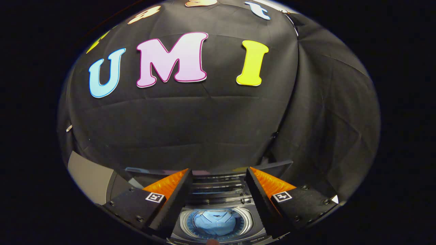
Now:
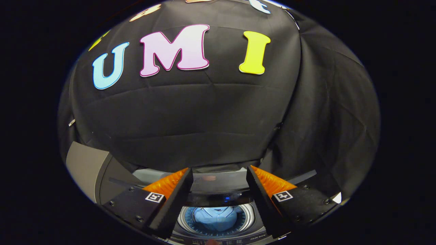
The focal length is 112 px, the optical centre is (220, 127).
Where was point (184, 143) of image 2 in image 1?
[181, 154]
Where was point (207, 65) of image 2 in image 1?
[205, 77]
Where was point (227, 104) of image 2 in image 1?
[224, 116]
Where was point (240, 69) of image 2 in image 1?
[237, 81]
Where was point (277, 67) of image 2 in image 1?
[274, 77]
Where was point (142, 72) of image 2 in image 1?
[139, 83]
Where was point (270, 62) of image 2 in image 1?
[268, 72]
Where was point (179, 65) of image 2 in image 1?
[176, 77]
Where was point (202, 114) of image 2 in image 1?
[199, 126]
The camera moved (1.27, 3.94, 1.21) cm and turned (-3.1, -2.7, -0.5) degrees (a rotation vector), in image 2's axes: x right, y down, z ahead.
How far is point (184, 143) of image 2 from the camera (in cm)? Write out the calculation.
In image 1: (181, 154)
Lens distortion: too large to triangulate
Depth by eye ≈ 70.0 cm
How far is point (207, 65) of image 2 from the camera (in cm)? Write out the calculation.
In image 1: (205, 77)
Lens distortion: too large to triangulate
Depth by eye ≈ 44.1 cm
